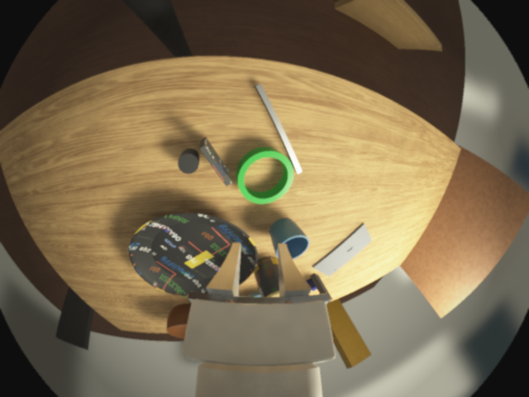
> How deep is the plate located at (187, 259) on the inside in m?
0.030
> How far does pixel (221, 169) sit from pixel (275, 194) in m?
0.117
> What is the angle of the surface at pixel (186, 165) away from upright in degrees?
90
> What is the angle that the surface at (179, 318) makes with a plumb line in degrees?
5
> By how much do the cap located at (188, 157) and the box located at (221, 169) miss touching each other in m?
0.014
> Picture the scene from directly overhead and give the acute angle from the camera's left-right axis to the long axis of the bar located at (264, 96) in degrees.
63
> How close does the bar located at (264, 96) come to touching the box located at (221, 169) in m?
0.100
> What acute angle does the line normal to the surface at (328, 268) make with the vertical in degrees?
0
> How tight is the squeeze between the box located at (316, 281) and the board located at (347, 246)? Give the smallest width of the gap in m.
0.018
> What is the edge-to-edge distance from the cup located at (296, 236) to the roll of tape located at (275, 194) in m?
0.066
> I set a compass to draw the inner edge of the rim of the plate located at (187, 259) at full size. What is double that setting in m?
0.271
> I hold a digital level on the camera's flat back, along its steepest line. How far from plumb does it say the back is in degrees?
54
